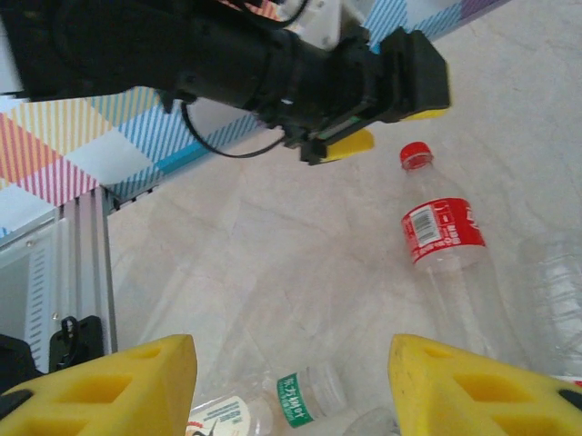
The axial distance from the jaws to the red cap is 28.1 cm.
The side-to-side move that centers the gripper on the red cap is 12.5 cm to the right.
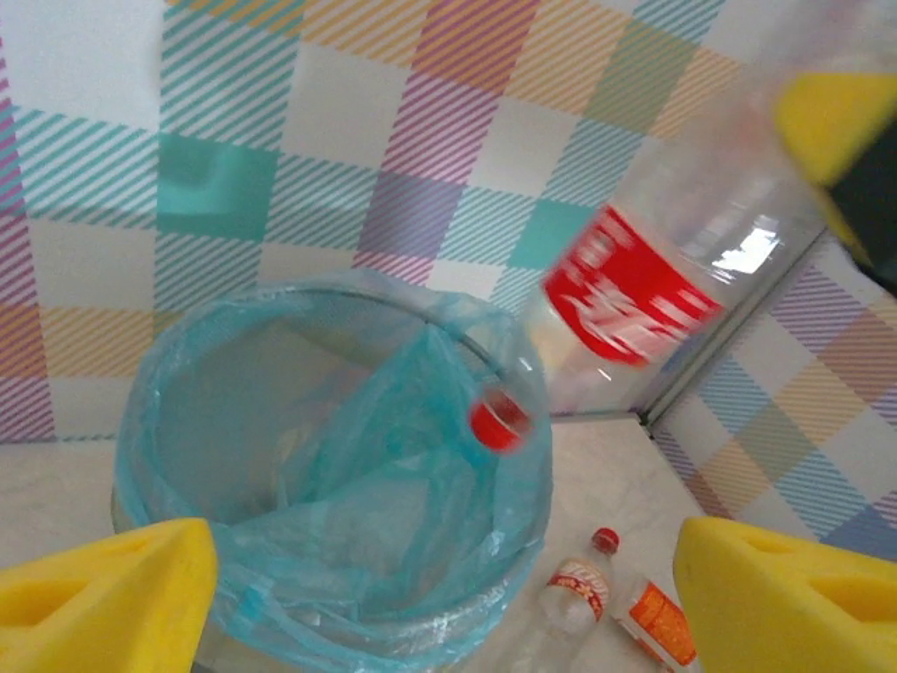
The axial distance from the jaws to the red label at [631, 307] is 13.2 cm.
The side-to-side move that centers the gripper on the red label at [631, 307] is 7.5 cm to the right.
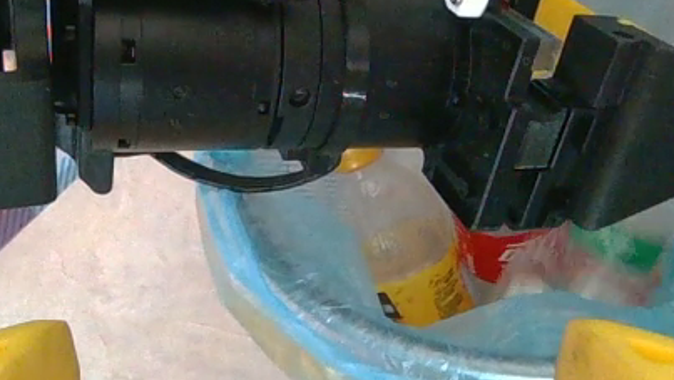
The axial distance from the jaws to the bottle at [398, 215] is 22.9 cm.
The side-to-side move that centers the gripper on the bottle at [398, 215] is 4.8 cm to the right.
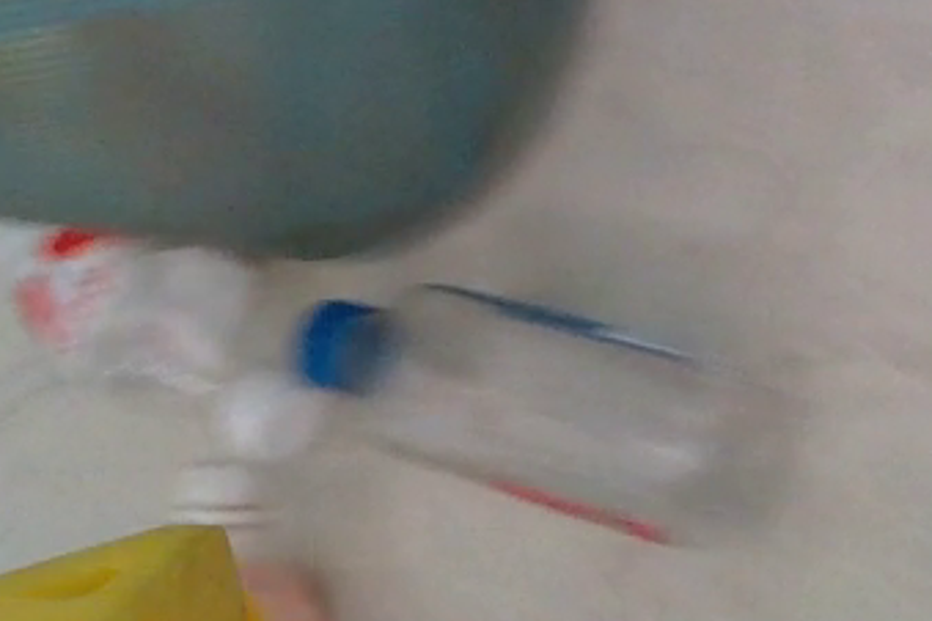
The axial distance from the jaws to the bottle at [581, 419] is 18.7 cm.
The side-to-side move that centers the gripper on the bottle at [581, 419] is 1.0 cm to the left.
